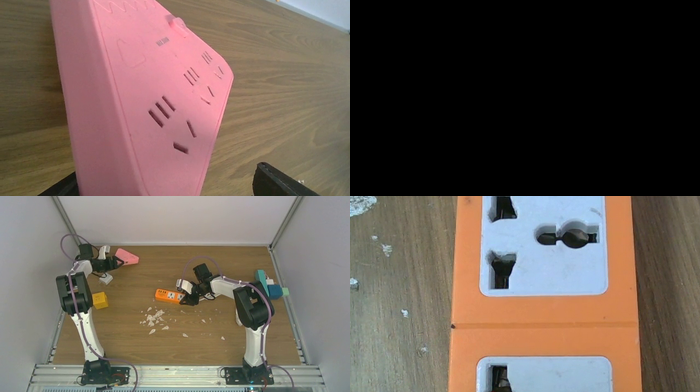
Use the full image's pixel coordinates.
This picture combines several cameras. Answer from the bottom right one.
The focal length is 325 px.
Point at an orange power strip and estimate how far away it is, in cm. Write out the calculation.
Position in the image: (542, 317)
Opposite edges: (452, 316), (638, 316)
Size in pixels = 638 − 452 = 186 px
True size ≈ 4.8 cm
Depth = focal length × true size ÷ size in pixels = 325 × 4.8 ÷ 186 = 8.4 cm
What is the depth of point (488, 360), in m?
0.082
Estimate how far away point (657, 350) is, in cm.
11.2
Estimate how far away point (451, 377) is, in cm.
8.2
